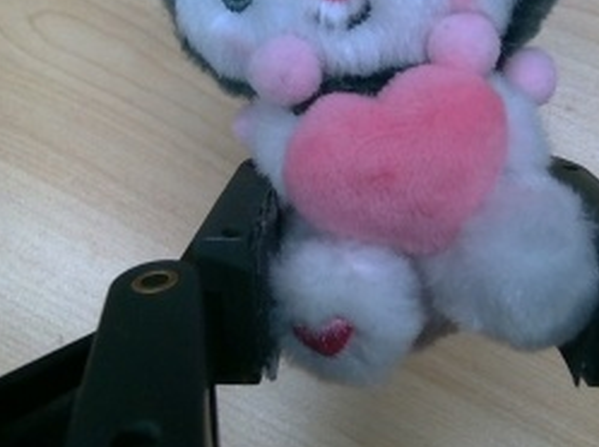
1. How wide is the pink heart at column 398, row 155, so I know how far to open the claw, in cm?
Something like 2.8 cm.
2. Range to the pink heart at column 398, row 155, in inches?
2.7 in, roughly.
